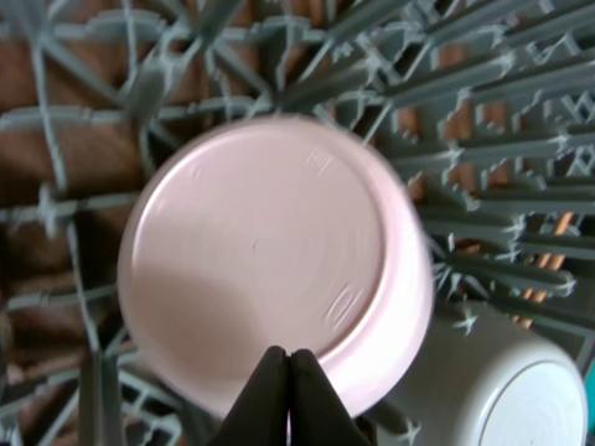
Q: Depth reading at the spot at pixel column 47, row 243 in inches? Reply in plain English.
A: Somewhere near 7.0 inches.
Q: which is nearer, the spot at pixel column 366, row 25 or the spot at pixel column 443, row 190
Reply in plain English.
A: Pretty sure it's the spot at pixel column 366, row 25.
Q: Estimate how far from the lens the spot at pixel column 382, row 255 is. [inches] Reply in plain English.
A: Depth: 4.8 inches.
Q: Less than 10 inches between the lens and the spot at pixel column 314, row 319?
A: yes
Q: For the log: distance between the spot at pixel column 382, row 255 and the spot at pixel column 522, row 103 in inches? Reply in plain English.
A: Roughly 9.5 inches in a straight line.
Q: what is distance between the spot at pixel column 366, row 25 and the spot at pixel column 47, row 243
[inches] Reply in plain English.
A: 7.8 inches
Q: How far is the spot at pixel column 443, row 190 from the spot at pixel column 314, row 319 in inches? Reply in plain English.
A: Close to 7.3 inches.
Q: Tell me the distance between the camera and the spot at pixel column 577, row 284. [inches] Reply in plain English.
A: About 12.6 inches.
